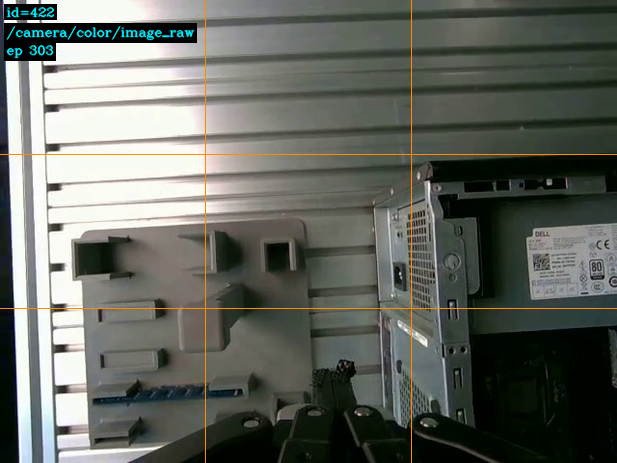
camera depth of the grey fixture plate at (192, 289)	0.369 meters
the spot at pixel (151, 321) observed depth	0.368 meters
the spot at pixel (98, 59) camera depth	0.382 meters
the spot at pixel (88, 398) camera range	0.365 meters
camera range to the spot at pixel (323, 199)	0.383 meters
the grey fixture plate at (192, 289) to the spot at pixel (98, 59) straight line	0.251 meters
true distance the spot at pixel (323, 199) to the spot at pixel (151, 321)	0.205 meters
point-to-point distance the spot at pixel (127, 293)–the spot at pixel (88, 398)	0.108 meters
